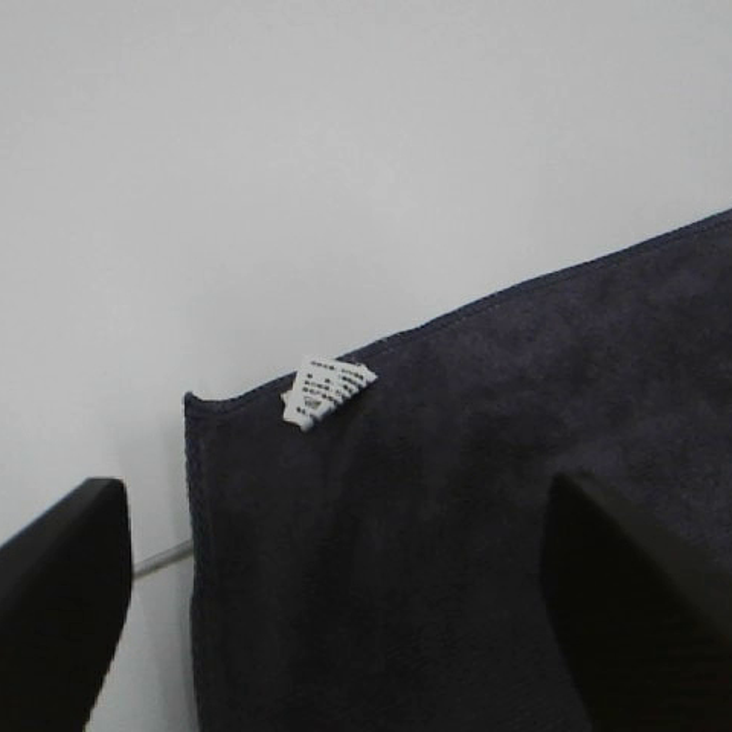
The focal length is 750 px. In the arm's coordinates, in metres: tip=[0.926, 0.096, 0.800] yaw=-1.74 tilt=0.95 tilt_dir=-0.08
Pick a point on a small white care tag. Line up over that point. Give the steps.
Small white care tag: pixel (327, 382)
Where the gripper would land: (362, 631)
Offset right in the picture ≈ -0.010 m
Offset up in the picture ≈ 0.069 m
Picture right, in the arm's axes = (cos(yaw), sin(yaw)) = (cos(-1.74), sin(-1.74)) = (-0.168, -0.986)
Picture up, in the arm's axes = (-sin(yaw), cos(yaw)) = (0.986, -0.168)
Move = offset right × picture right + offset up × picture up = -0.010 × (-0.168, -0.986) + 0.069 × (0.986, -0.168) = (0.070, -0.002) m
Target = tip + move = (0.926, 0.096) + (0.070, -0.002) = (0.996, 0.094) m
Distance to move = √(0.070² + (-0.002)²) = 0.070 m
Lined up before the move (within 0.02 m)? 0.070 ≥ 0.02, so no
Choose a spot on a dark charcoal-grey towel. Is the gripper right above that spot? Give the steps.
Dark charcoal-grey towel: pixel (366, 595)
Where the gripper would land: (362, 631)
Offset right in the picture ≈ 0.002 m
Offset up in the picture ≈ 0.008 m
Picture right, in the arm's axes = (cos(yaw), sin(yaw)) = (cos(-1.74), sin(-1.74)) = (-0.168, -0.986)
Picture up, in the arm's axes = (-sin(yaw), cos(yaw)) = (0.986, -0.168)
Move = offset right × picture right + offset up × picture up = 0.002 × (-0.168, -0.986) + 0.008 × (0.986, -0.168) = (0.008, -0.003) m
Target = tip + move = (0.926, 0.096) + (0.008, -0.003) = (0.934, 0.093) m
Distance to move = √(0.008² + (-0.003)²) = 0.009 m
Lined up (within 0.02 m)? 0.009 < 0.02, so yes
